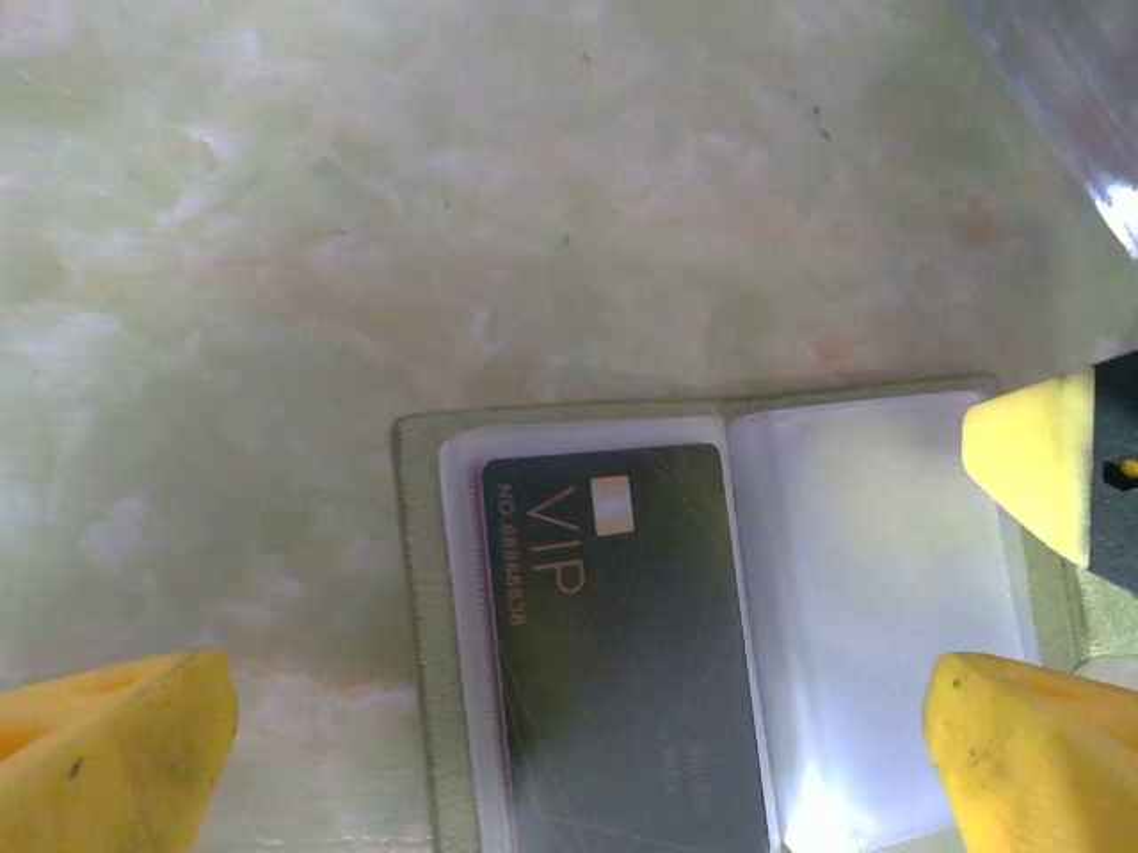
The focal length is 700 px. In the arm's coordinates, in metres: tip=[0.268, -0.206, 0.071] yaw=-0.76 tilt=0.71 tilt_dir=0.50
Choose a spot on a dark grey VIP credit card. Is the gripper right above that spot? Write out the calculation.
Dark grey VIP credit card: at (623, 660)
Going straight down, the gripper lands at: (521, 611)
Error right in the image: about 0.020 m
Error up in the image: about -0.010 m
Image right, in the arm's axes = (cos(yaw), sin(yaw)) = (cos(-0.76), sin(-0.76)) = (0.725, -0.689)
Image up, in the arm's axes = (-sin(yaw), cos(yaw)) = (0.689, 0.725)
Move = error right * image right + error up * image up = 0.020 * (0.725, -0.689) + (-0.010) * (0.689, 0.725) = (0.008, -0.021) m
New position = tip + move = (0.268, -0.206) + (0.008, -0.021) = (0.276, -0.227) m
Distance to move = sqrt(0.008^2 + (-0.021)^2) = 0.022 m
Lined up (within 0.02 m)? 0.022 >= 0.02, so no
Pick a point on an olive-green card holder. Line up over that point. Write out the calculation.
Olive-green card holder: at (438, 626)
Going straight down, the gripper lands at: (521, 611)
Error right in the image: about -0.016 m
Error up in the image: about -0.004 m
Image right, in the arm's axes = (cos(yaw), sin(yaw)) = (cos(-0.76), sin(-0.76)) = (0.725, -0.689)
Image up, in the arm's axes = (-sin(yaw), cos(yaw)) = (0.689, 0.725)
Move = error right * image right + error up * image up = -0.016 * (0.725, -0.689) + (-0.004) * (0.689, 0.725) = (-0.014, 0.008) m
New position = tip + move = (0.268, -0.206) + (-0.014, 0.008) = (0.254, -0.198) m
Distance to move = sqrt((-0.014)^2 + 0.008^2) = 0.016 m
Lined up before the move (within 0.02 m)? 0.016 < 0.02, so yes
